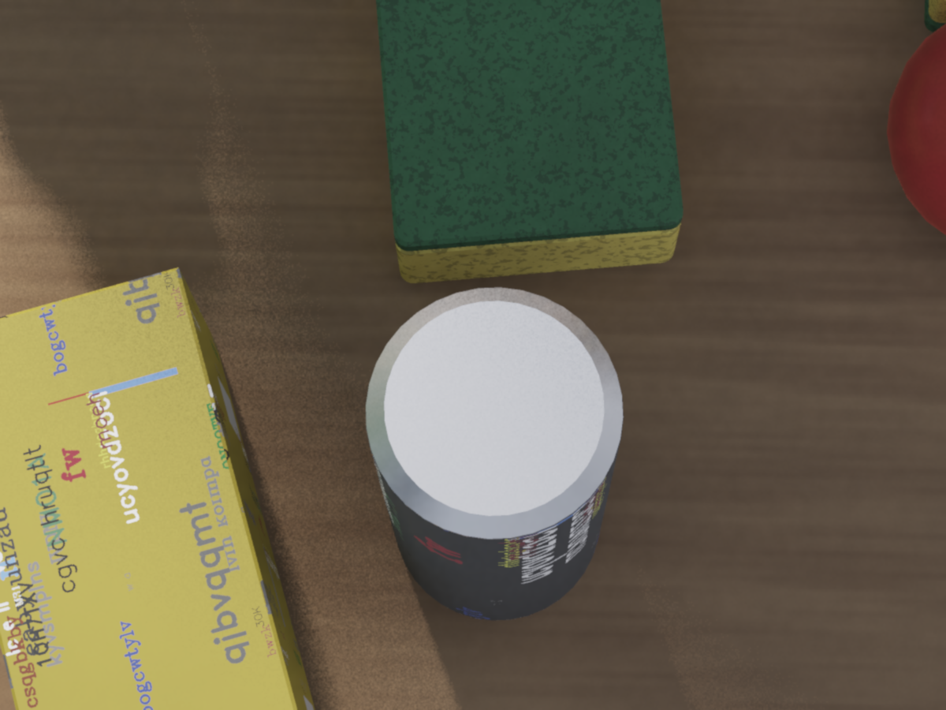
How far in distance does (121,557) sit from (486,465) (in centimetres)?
10.3

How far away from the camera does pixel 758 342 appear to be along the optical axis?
0.616 metres

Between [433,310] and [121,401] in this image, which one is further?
[121,401]

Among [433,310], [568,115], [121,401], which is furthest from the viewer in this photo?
[568,115]

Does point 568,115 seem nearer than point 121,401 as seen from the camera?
No

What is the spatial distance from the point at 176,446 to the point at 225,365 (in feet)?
0.273

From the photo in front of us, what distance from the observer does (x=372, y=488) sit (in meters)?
0.608

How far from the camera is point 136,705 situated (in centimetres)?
52.1

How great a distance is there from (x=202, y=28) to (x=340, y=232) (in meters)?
0.070

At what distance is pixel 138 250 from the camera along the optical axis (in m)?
0.625

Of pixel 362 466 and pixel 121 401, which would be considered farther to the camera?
pixel 362 466

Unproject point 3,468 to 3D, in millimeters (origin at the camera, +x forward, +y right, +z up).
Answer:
(535, -108, -26)

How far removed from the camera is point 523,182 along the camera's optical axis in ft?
1.933

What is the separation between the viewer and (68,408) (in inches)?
21.19

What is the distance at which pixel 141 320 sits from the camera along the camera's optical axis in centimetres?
54.3

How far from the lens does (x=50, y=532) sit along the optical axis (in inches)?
20.91

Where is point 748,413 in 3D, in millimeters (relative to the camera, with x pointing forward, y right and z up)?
(612, 72, -15)

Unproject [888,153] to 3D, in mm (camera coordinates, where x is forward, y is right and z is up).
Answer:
(628, 112, 54)

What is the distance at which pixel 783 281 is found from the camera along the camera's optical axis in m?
0.620

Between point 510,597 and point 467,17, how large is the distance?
152mm

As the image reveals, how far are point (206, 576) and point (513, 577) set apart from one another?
70 millimetres

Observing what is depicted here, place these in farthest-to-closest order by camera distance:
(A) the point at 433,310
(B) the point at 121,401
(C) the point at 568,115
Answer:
1. (C) the point at 568,115
2. (B) the point at 121,401
3. (A) the point at 433,310

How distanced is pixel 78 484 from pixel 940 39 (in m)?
0.241
